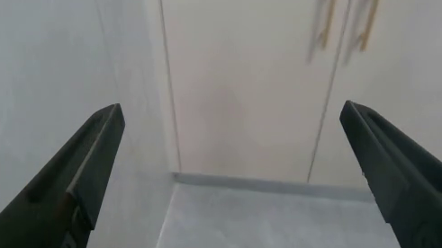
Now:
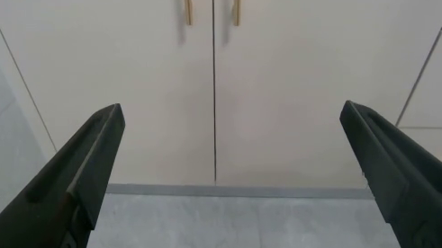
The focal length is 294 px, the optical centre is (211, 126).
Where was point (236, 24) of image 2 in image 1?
[361, 51]
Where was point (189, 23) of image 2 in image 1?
[323, 47]
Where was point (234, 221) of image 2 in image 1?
[319, 215]
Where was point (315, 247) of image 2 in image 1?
[395, 241]
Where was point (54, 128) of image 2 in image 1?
[184, 125]
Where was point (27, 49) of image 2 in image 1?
[184, 62]
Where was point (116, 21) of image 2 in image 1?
[262, 43]
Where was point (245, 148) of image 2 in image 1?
[341, 150]
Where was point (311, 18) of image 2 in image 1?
[421, 46]
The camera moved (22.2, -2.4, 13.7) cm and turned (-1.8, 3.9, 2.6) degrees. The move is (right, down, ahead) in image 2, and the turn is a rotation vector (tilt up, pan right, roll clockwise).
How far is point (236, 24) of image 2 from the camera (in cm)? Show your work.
In image 1: (361, 51)
Lens distortion: small
Corrected for the turn = (361, 51) rotated by (1.8, -3.9, -2.6) degrees = (334, 37)
Shift in x = 334 - 236 = 98 px
Pixels from centre = 334 - 211 = 123 px
Depth = (focal length × move right - pixels from centre × move ahead) / shift = (294 × 22.2 - 123 × 13.7) / 98 = (6526.8 - 1685.1) / 98 = 4841.7 / 98 = 49.4 cm
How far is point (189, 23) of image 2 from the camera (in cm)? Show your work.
In image 1: (323, 47)
Lens distortion: small
Corrected for the turn = (323, 47) rotated by (1.8, -3.9, -2.6) degrees = (298, 34)
Shift in x = 298 - 189 = 109 px
Pixels from centre = 298 - 211 = 87 px
Depth = (focal length × move right - pixels from centre × move ahead) / shift = (294 × 22.2 - 87 × 13.7) / 109 = (6526.8 - 1191.9) / 109 = 5334.9 / 109 = 48.9 cm
